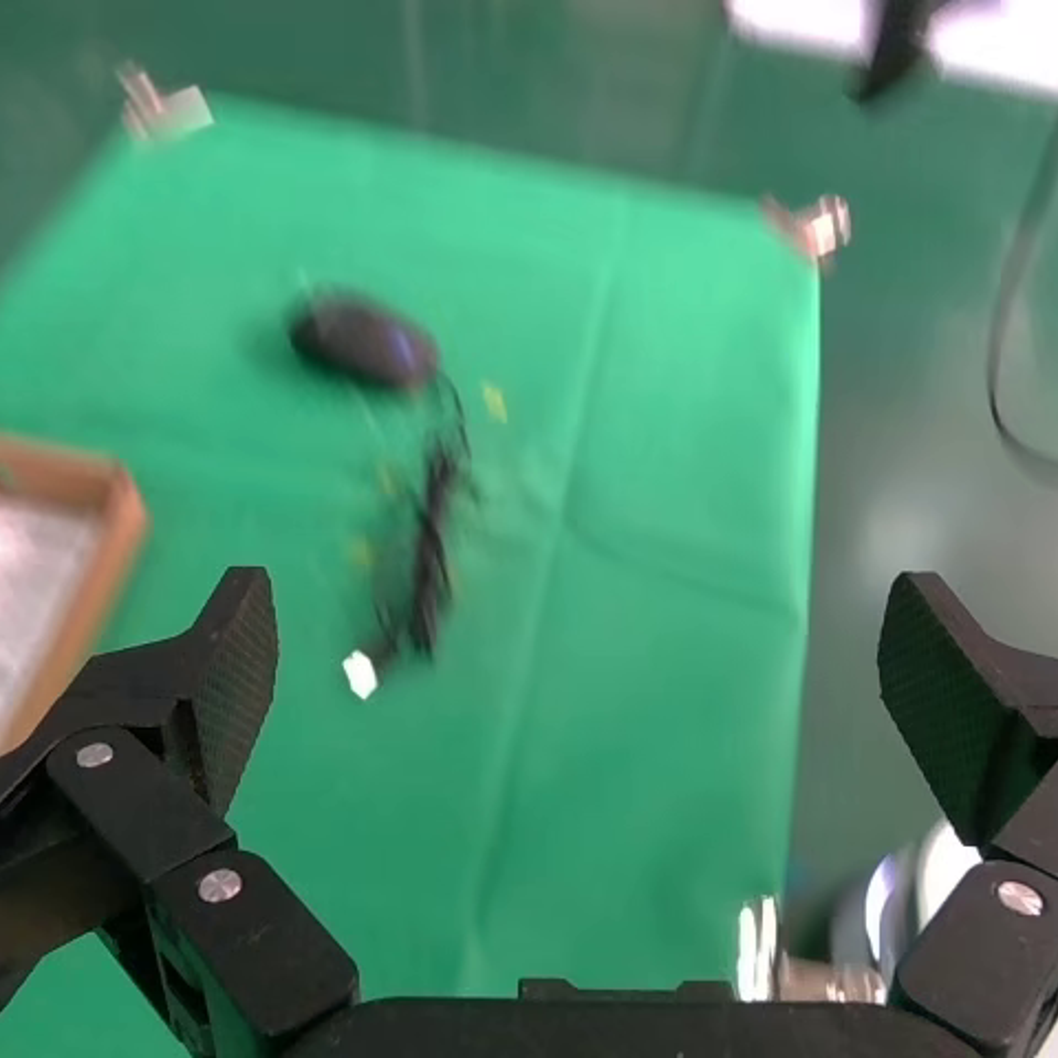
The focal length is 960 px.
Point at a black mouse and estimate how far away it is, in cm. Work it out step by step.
Position in the image: (351, 336)
Edge pixels: (296, 316), (437, 366)
Span in pixels = sqrt((437 - 296)^2 + (366 - 316)^2) = 150 px
Physical span ≈ 9.9 cm
Distance from the camera = focal length * physical span / span in pixels = 960 * 9.9 / 150 = 63.4 cm
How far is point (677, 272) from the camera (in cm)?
73.5
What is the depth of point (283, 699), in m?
0.513
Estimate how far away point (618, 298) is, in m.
0.712
